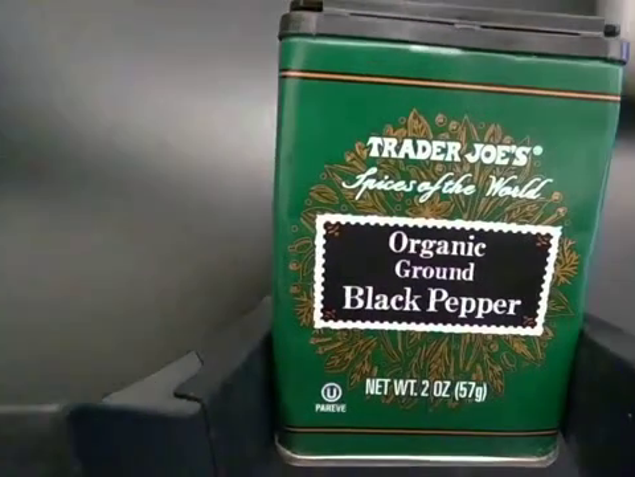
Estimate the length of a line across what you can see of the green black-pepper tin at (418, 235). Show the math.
Physical size: about 5.6 cm
Edges: (276, 230), (593, 242)
Apparent size = sqrt((593 - 276)^2 + (242 - 230)^2) = 317 px
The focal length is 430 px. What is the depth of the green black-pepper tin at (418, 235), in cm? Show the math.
Depth = focal length * physical size / apparent size = 430 * 5.6 / 317 = 7.6 cm
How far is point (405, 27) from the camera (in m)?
0.07
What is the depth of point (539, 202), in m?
0.07
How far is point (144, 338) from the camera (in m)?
0.16
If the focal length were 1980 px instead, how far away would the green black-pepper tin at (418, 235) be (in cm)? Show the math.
Depth = focal length * physical size / apparent size = 1980 * 5.6 / 317 = 35.0 cm
